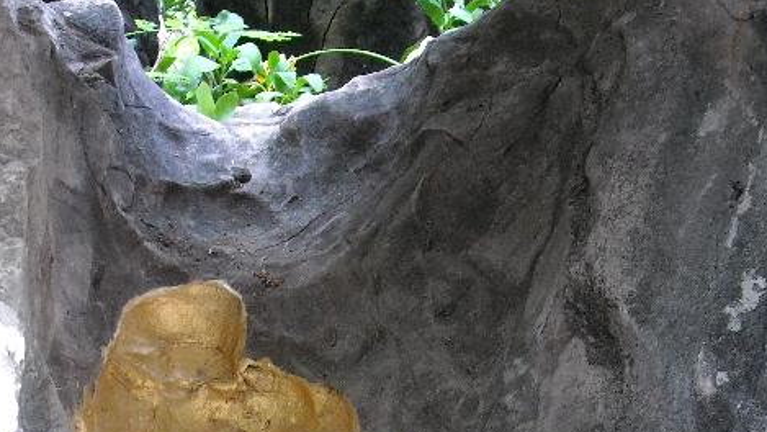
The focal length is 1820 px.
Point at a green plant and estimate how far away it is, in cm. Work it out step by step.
Position in the image: (226, 64)
Endpoints: (139, 25), (324, 82)
Size in the image = √((324 - 139)² + (82 - 25)²) = 194 px
True size ≈ 19.5 cm
Distance from the camera = focal length × true size / size in the image = 1820 × 19.5 / 194 = 182.9 cm
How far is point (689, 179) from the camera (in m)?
1.208
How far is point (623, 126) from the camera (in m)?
1.250
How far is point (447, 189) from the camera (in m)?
1.340
